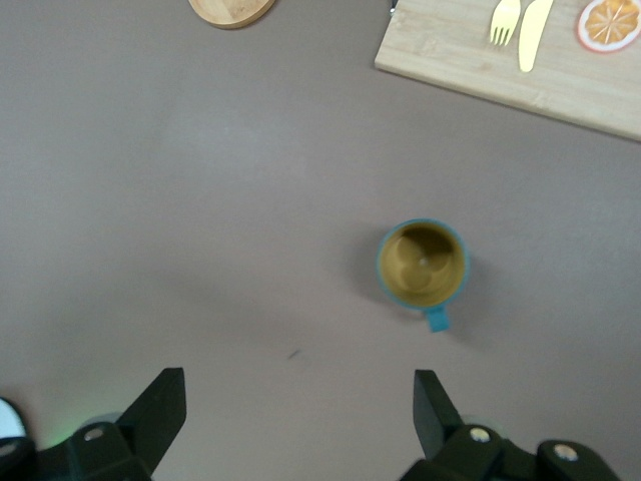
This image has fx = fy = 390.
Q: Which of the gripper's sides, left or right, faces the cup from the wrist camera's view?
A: Right.
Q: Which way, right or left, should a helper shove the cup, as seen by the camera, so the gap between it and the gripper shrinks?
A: Left.
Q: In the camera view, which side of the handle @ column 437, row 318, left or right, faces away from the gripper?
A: Right.
